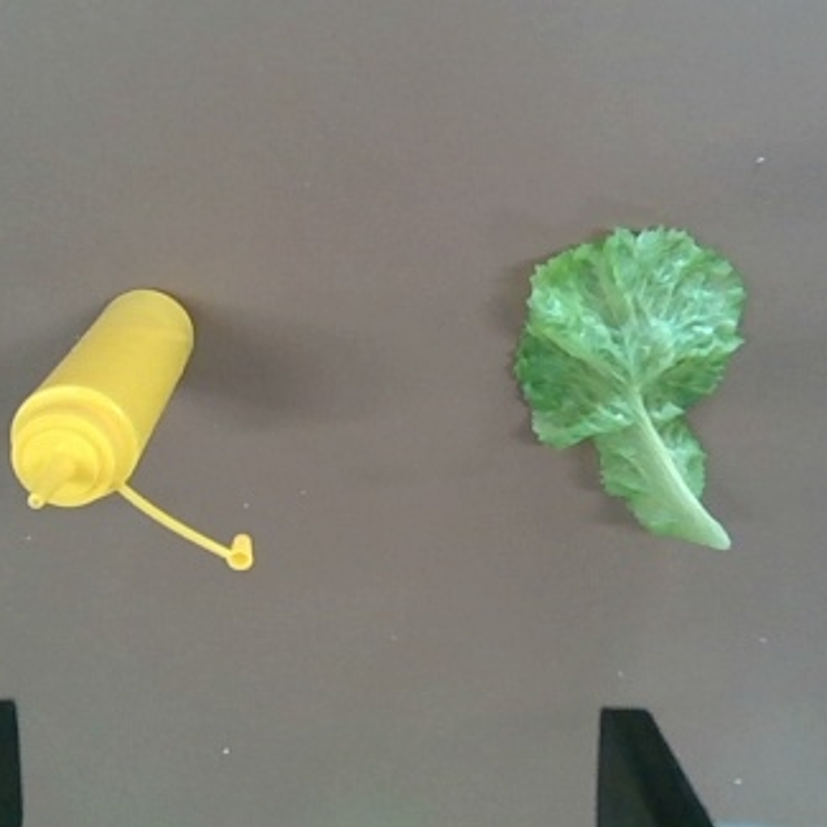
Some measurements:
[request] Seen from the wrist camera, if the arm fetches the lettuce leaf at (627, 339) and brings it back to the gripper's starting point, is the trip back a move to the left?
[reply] yes
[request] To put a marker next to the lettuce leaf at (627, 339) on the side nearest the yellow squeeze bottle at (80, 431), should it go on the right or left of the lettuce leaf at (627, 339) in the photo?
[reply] left
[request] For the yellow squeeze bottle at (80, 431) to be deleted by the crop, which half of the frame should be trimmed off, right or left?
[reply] left
